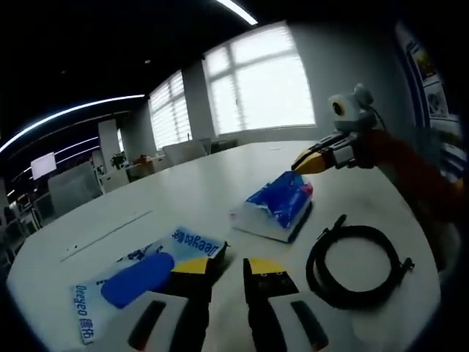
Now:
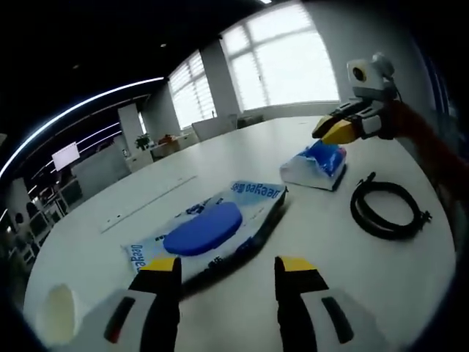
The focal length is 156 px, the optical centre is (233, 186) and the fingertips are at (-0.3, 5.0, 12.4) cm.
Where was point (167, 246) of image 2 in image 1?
[104, 294]
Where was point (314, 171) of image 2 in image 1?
[266, 220]
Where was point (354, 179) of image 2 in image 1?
[319, 223]
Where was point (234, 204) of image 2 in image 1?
[171, 257]
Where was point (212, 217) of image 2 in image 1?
[147, 268]
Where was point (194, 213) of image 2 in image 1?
[135, 258]
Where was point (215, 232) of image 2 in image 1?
[146, 286]
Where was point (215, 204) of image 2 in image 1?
[154, 253]
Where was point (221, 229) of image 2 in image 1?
[152, 284]
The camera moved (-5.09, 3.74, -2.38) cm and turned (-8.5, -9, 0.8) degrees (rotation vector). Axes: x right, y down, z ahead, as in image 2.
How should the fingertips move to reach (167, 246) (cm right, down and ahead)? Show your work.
Same point in image 1: (104, 294)
Lens distortion: too large to triangulate
Estimated depth ≈ 15.9 cm
Right of the camera ≈ -7.6 cm
Down from the camera ≈ 6.9 cm
From the fingertips = (right, down, depth) − fingertips = (-7.6, 6.9, 15.9) − (-0.3, 5.0, 12.4) = (-7.3, 1.9, 3.5) cm
Is that point where the fingertips would close? no
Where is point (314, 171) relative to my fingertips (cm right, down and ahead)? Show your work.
Same point in image 1: (266, 220)
Lens distortion: too large to triangulate
Estimated depth ≈ 21.5 cm
Right of the camera ≈ 12.5 cm
Down from the camera ≈ -2.3 cm
From the fingertips = (right, down, depth) − fingertips = (12.5, -2.3, 21.5) − (-0.3, 5.0, 12.4) = (12.8, -7.3, 9.1) cm
Is that point where the fingertips would close? no
